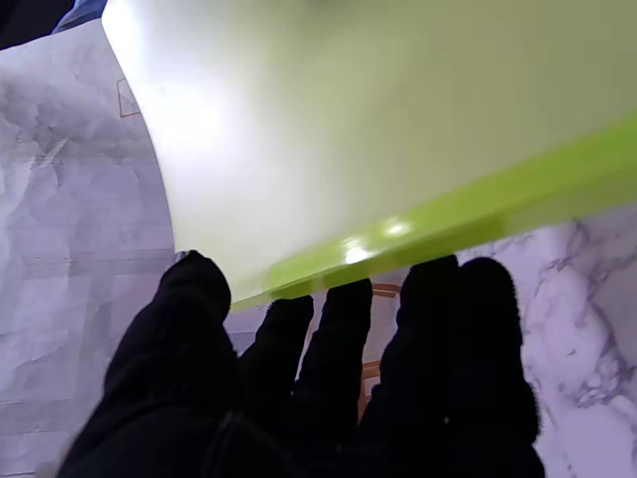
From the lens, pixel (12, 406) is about 536 millimeters away.
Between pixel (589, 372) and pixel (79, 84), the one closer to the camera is pixel (589, 372).
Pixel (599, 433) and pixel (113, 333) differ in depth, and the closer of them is pixel (599, 433).
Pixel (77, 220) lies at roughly 702 millimeters from the camera.
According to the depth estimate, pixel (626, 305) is 214 millimeters from the camera.
